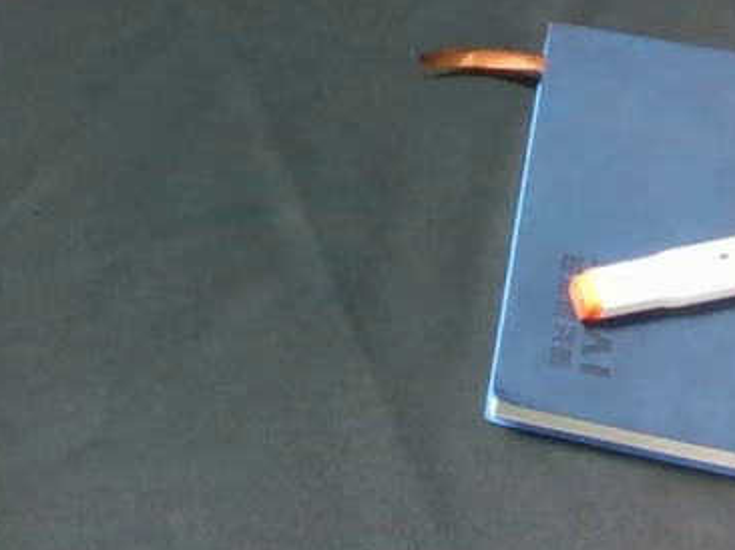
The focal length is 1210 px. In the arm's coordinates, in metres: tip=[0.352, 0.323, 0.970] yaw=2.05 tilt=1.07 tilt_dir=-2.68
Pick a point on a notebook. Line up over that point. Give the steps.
Notebook: at (721, 139)
Spot straight below the gripper: below the picture
Gap right in the picture ≈ 0.147 m
Gap up in the picture ≈ 0.221 m
Picture right, in the arm's axes = (cos(yaw), sin(yaw)) = (cos(2.05), sin(2.05)) = (-0.461, 0.887)
Picture up, in the arm's axes = (-sin(yaw), cos(yaw)) = (-0.887, -0.461)
Move = gap right × picture right + gap up × picture up = 0.147 × (-0.461, 0.887) + 0.221 × (-0.887, -0.461) = (-0.264, 0.029) m
New position = tip + move = (0.352, 0.323) + (-0.264, 0.029) = (0.088, 0.352) m
Length of the move = √((-0.264)² + 0.029²) = 0.266 m
Lined up to begin with (within 0.02 m)? 0.266 ≥ 0.02, so no
